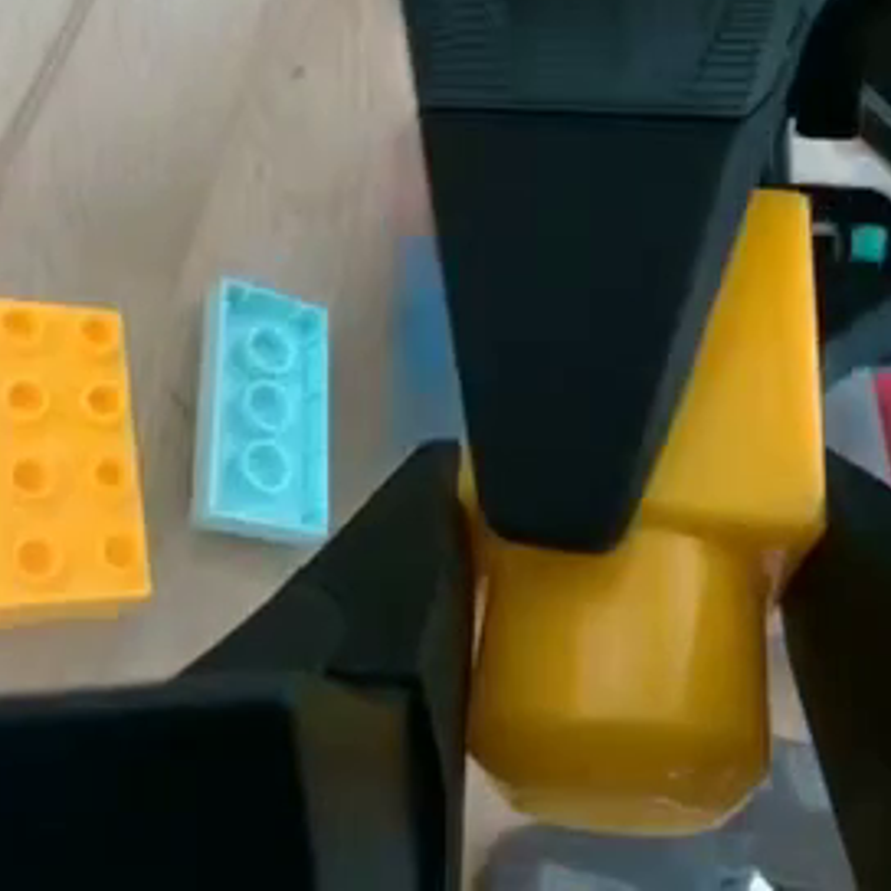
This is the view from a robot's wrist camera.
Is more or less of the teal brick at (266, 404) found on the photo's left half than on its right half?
more
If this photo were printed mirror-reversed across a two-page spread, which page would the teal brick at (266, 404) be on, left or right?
right
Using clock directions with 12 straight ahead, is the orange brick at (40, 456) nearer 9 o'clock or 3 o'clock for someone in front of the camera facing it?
3 o'clock
